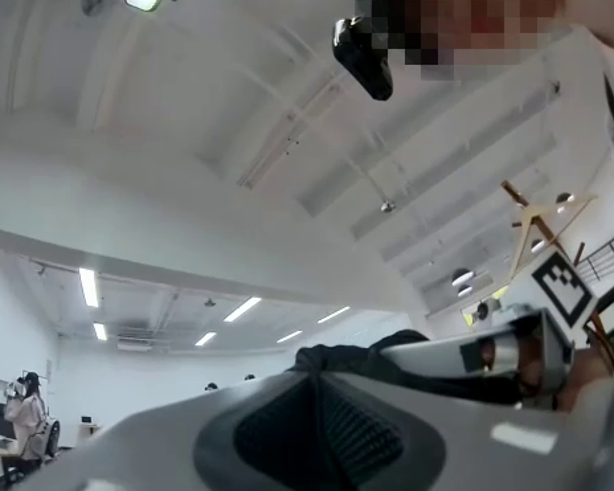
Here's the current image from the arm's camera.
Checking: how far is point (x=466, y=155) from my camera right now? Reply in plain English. Around 10.0 feet.
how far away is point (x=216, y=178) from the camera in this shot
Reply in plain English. About 6.7 feet from the camera.
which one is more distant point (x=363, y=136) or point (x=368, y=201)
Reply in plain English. Point (x=368, y=201) is more distant.
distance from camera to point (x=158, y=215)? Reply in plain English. Estimated at 4.4 feet.
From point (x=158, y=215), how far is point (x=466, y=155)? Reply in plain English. The distance is about 15.3 feet.
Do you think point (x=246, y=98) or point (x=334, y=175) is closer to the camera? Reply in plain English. Point (x=246, y=98) is nearer the lens.
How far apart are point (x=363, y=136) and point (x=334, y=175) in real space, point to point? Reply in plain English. approx 2.2 feet
